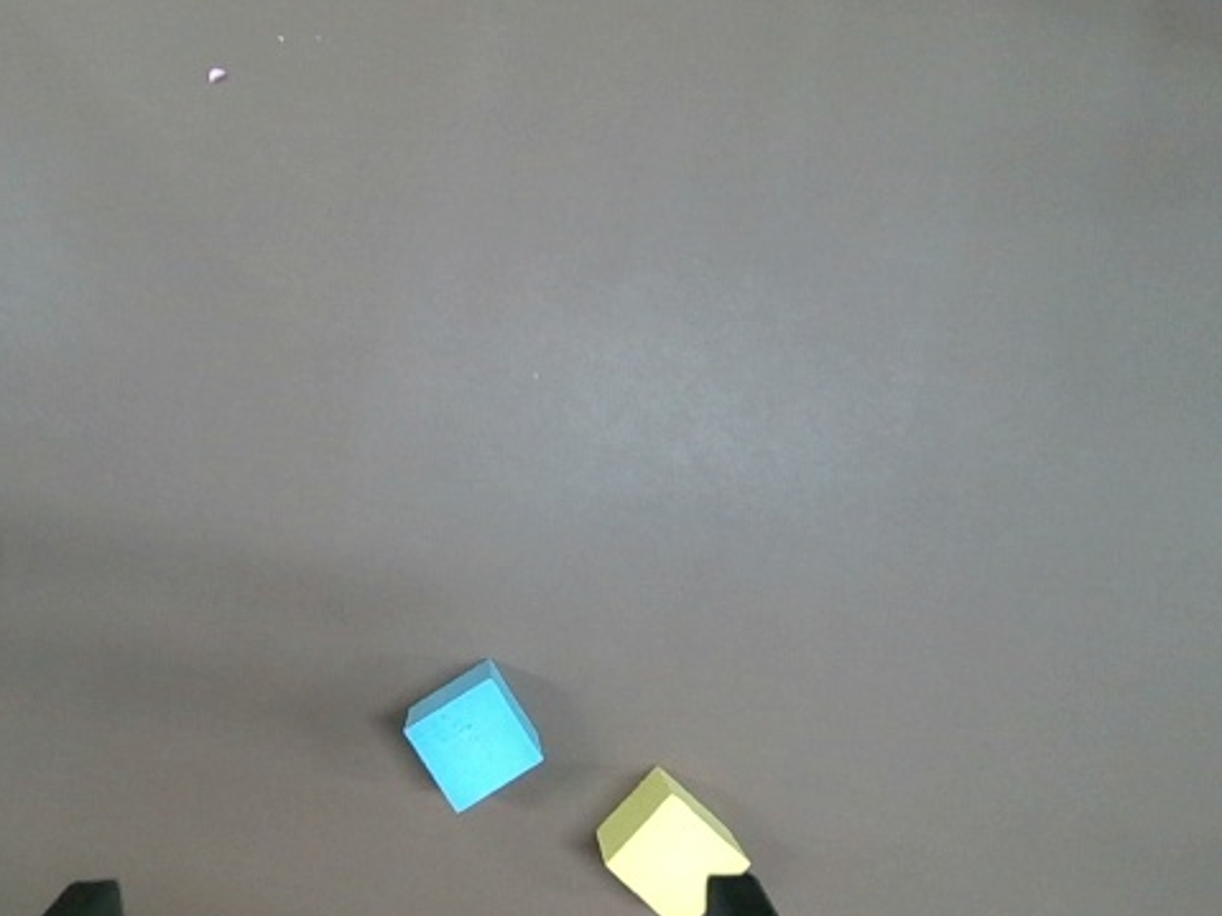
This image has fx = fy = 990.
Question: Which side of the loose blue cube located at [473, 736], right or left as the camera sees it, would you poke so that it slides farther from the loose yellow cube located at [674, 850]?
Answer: right

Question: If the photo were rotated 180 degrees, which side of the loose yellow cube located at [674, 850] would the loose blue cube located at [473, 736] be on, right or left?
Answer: right

